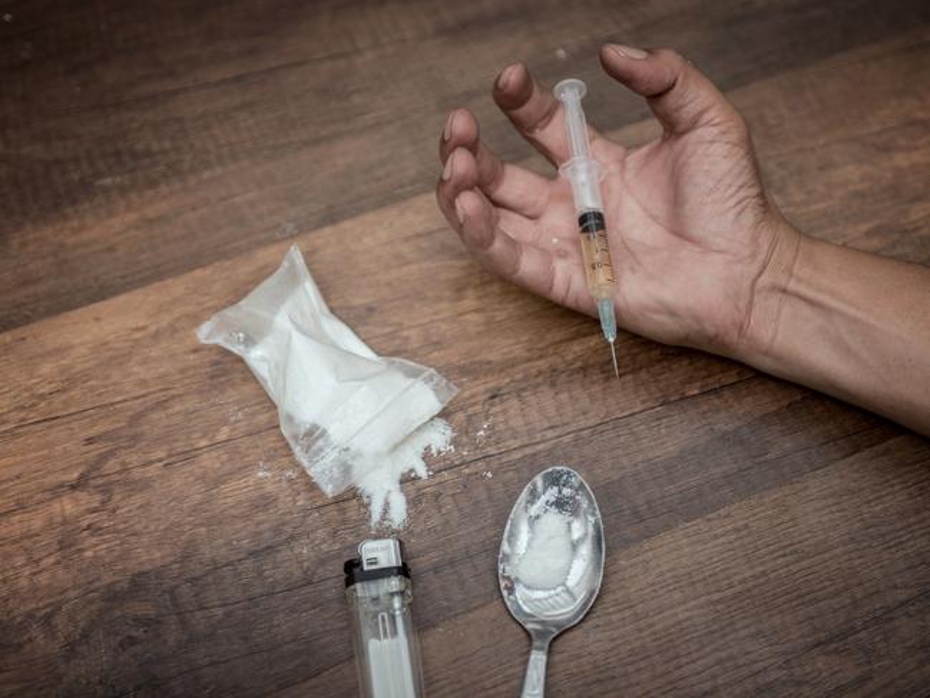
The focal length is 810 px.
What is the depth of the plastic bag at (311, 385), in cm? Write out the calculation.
Endpoints: (254, 288), (392, 452)
Physical span ≈ 9.0 cm
Span in pixels = √((392 − 254)² + (452 − 288)²) = 214 px
Distance from the camera = focal length × physical span ÷ span in pixels = 810 × 9.0 ÷ 214 = 34.1 cm
